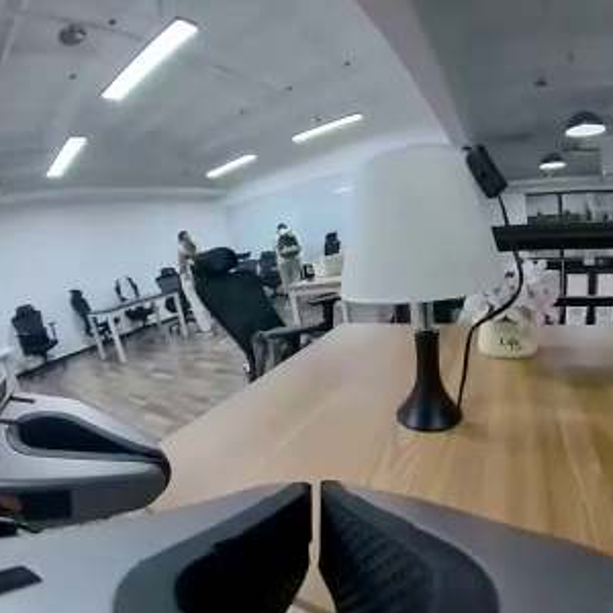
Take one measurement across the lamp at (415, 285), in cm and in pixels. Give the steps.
Physical span ≈ 15.0 cm
Edges: (344, 277), (472, 293)
Apparent span = √((472 − 344)² + (293 − 277)²) = 129 px
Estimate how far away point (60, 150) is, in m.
3.003
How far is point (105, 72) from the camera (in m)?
2.773
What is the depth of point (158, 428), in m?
2.165
